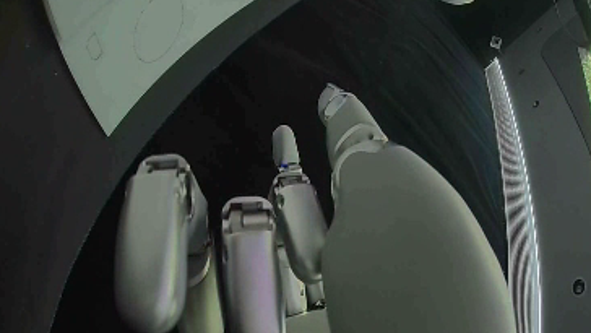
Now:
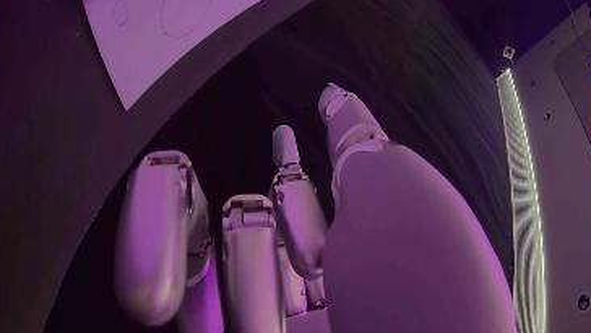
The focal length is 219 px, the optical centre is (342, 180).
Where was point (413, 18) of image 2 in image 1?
[398, 14]
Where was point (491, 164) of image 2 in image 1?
[481, 155]
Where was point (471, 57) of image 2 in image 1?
[459, 49]
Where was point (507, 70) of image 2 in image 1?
[495, 60]
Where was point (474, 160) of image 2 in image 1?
[464, 152]
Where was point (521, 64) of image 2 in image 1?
[509, 53]
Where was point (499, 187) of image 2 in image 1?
[490, 178]
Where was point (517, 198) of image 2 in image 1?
[508, 188]
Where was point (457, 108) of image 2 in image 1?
[445, 101]
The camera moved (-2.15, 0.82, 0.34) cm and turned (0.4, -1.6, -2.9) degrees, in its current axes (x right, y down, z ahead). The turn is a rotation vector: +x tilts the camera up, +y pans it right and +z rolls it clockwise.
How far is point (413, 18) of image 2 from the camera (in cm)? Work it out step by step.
In image 1: (398, 14)
Lens distortion: too large to triangulate
Depth by eye ~ 148.0 cm
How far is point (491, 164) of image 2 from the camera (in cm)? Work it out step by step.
In image 1: (481, 155)
Lens distortion: too large to triangulate
Depth by eye ~ 137.4 cm
